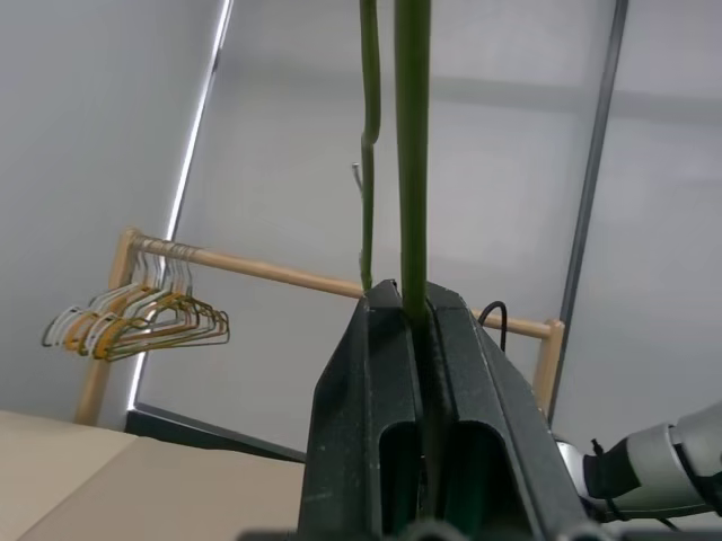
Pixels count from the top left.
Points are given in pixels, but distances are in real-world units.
distance from point <367, 319> to point <72, 498>:
23 inches
distance from point <152, 312> to point <417, 210>:
29 inches
estimated depth of point <152, 312>:
29 inches
d_depth(point <72, 498>, point <437, 300>):
16 inches
measured depth of point <367, 319>:
3 inches
